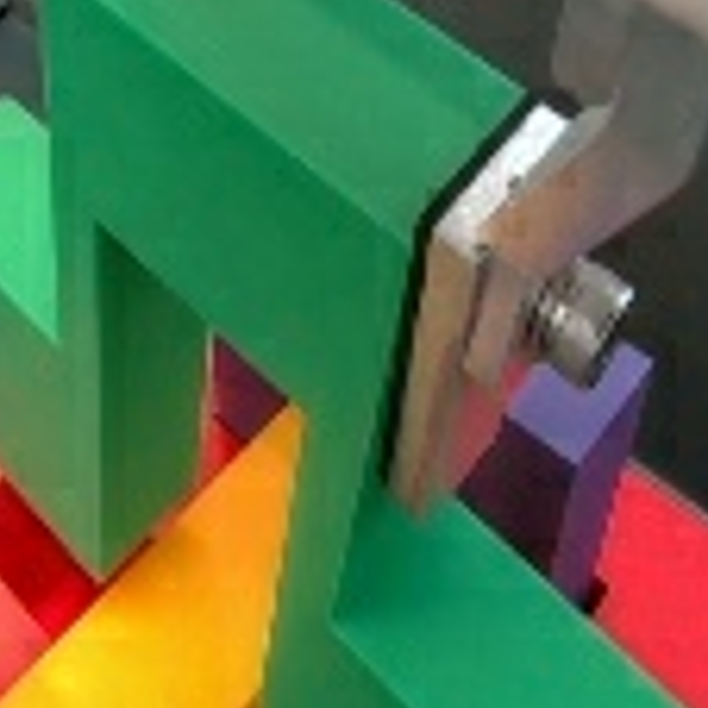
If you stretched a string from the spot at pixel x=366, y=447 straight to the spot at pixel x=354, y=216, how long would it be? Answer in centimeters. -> About 2.5cm, straight-line.
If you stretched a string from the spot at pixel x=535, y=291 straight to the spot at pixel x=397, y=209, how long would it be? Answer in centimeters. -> About 1.7cm, straight-line.
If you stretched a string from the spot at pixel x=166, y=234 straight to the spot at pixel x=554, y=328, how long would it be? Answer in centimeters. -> About 5.5cm, straight-line.
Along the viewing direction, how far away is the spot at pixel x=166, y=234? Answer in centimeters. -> I'd say 13.8cm.
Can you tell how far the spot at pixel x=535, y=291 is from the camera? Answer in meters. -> The spot at pixel x=535, y=291 sits about 0.109m away.
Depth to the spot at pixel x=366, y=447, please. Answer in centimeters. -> Looks like 12.7cm.
